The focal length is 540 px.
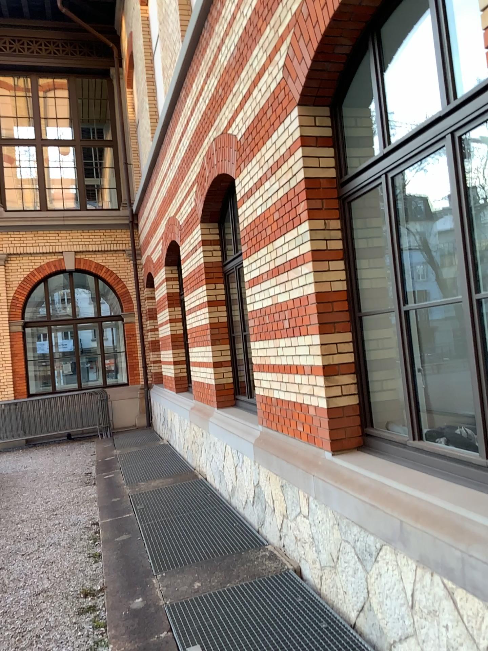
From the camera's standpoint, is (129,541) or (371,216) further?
(129,541)

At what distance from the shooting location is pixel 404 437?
3180 millimetres

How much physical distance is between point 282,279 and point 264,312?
0.49 metres

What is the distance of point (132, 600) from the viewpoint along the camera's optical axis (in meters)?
3.74

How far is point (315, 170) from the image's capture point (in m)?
3.67

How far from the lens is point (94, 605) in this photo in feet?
12.4

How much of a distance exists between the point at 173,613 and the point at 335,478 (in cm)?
139

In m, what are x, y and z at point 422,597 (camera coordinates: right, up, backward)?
(0.81, -1.27, -2.44)

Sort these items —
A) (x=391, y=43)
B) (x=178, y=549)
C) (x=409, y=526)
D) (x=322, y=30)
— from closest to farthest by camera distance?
1. (x=409, y=526)
2. (x=391, y=43)
3. (x=322, y=30)
4. (x=178, y=549)

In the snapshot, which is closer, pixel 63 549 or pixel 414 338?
pixel 414 338

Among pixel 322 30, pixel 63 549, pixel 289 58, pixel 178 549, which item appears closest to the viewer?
pixel 322 30

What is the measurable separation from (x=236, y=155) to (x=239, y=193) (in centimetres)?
34

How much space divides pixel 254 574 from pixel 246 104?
3.71m

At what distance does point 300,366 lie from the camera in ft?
12.8

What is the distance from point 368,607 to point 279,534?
1395 millimetres

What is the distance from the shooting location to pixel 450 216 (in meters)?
2.64

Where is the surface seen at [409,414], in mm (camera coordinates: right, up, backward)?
(962, -556, -3113)

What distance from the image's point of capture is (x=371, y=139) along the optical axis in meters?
3.58

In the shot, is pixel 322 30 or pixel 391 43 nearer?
pixel 391 43

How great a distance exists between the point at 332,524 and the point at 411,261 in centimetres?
167

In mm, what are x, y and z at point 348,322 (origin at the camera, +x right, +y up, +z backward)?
(717, -31, -3666)

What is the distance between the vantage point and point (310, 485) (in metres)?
3.68

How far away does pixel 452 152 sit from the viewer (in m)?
2.58
